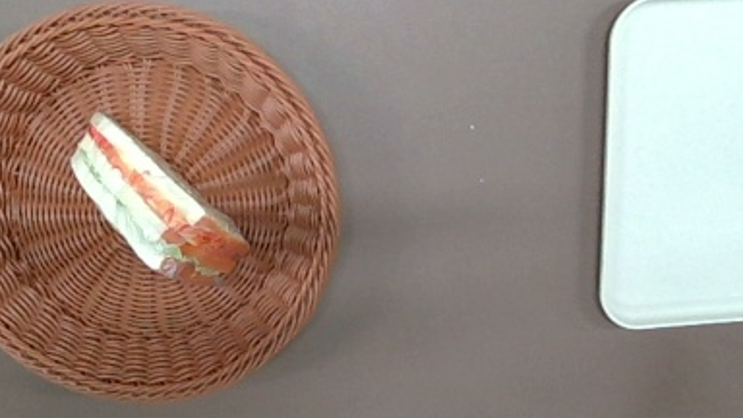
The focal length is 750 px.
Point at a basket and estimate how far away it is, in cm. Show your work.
Position in the image: (55, 285)
Opposite edges: (134, 2), (134, 399)
Span in the image = 399 − 2 = 397 px
Actual span ≈ 28.8 cm
Depth = focal length × actual span ÷ span in the image = 750 × 28.8 ÷ 397 = 54.4 cm
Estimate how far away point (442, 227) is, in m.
0.603
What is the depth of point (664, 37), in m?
0.567
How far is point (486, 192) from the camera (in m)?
0.597
